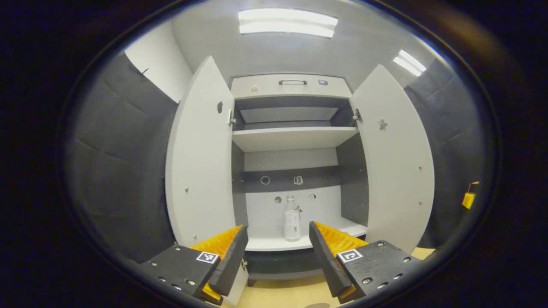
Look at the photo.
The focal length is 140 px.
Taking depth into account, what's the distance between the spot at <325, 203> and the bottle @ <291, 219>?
312mm
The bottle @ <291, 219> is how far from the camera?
426mm
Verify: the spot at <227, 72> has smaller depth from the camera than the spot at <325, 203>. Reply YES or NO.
NO
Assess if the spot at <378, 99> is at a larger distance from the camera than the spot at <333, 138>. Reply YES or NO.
NO
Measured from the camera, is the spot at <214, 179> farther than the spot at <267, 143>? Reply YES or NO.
NO
